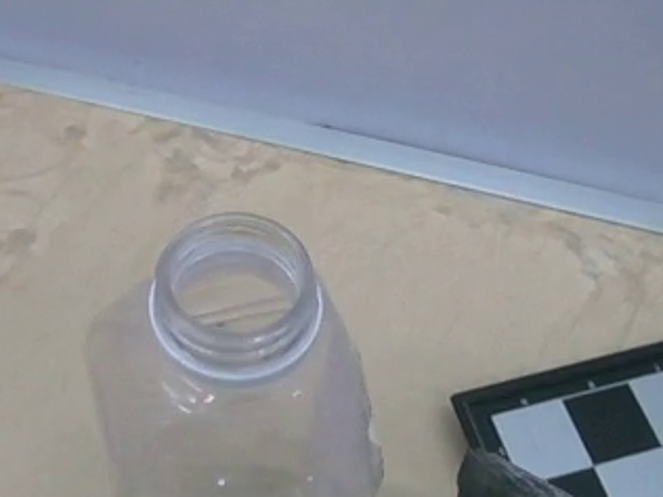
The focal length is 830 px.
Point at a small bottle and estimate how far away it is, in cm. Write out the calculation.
Location: (246, 470)
Opposite edges: (109, 450), (365, 393)
Size in pixels = sqrt((365 - 109)^2 + (450 - 393)^2) = 262 px
True size: about 7.3 cm
Distance from the camera = focal length * true size / size in pixels = 830 * 7.3 / 262 = 23.1 cm
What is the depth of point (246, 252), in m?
0.189
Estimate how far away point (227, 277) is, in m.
0.189
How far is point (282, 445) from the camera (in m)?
0.210
